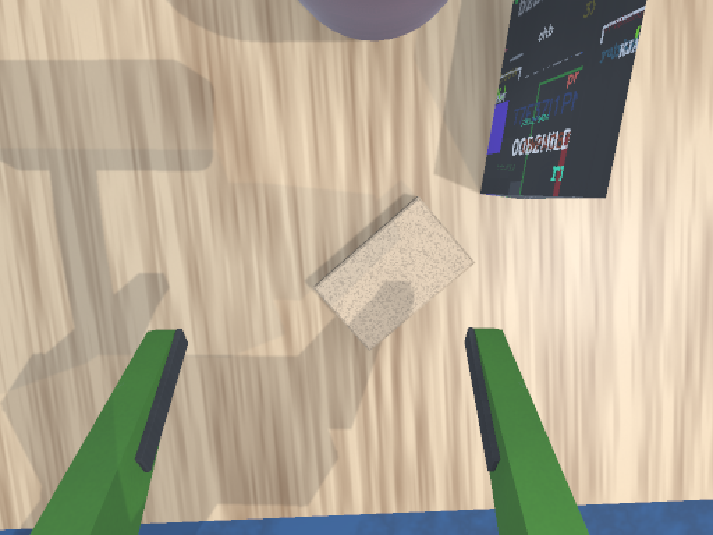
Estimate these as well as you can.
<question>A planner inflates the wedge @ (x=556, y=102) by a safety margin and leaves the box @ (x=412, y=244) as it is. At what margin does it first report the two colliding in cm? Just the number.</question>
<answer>2</answer>
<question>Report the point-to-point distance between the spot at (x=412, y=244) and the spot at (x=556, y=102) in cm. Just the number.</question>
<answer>6</answer>
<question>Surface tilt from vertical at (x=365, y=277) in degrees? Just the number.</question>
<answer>90</answer>
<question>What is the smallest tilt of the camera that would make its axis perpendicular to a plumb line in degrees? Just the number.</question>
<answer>82</answer>
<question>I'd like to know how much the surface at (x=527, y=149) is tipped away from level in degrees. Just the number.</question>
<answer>79</answer>
